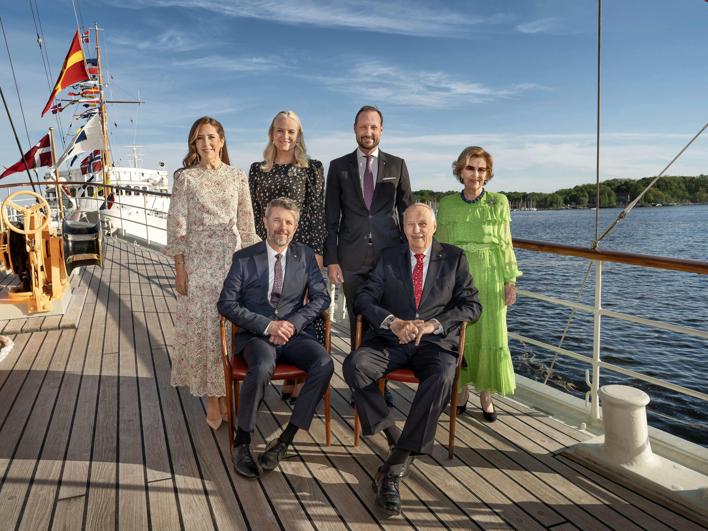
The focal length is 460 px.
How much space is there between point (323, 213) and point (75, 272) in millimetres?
5115

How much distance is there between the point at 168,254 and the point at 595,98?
2.51 metres

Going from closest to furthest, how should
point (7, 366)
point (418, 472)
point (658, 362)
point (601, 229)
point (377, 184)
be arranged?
point (418, 472) < point (377, 184) < point (7, 366) < point (658, 362) < point (601, 229)

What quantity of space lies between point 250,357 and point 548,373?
7.27 ft

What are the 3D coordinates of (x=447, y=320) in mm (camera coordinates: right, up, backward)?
(444, -260, -2199)

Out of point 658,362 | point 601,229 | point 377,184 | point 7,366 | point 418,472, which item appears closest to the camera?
point 418,472

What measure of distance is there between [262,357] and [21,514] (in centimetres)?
107

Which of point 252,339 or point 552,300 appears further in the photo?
point 552,300

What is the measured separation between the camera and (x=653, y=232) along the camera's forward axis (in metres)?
50.6

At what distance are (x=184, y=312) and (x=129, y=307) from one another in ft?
9.15

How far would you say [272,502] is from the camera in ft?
6.07

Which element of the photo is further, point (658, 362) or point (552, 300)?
point (658, 362)

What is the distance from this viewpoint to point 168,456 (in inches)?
86.1

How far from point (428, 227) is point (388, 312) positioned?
0.47 metres

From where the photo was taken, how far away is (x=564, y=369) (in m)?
10.7

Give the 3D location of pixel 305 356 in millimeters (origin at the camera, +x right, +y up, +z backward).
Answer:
(-234, -438, -2226)

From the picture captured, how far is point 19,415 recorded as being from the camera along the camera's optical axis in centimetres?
260

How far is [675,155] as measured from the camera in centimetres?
256

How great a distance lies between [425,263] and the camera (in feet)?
7.70

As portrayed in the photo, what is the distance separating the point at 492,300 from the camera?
8.13 feet

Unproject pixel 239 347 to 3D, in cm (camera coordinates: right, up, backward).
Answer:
(-57, -41, -230)

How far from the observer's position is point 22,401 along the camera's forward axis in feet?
9.12
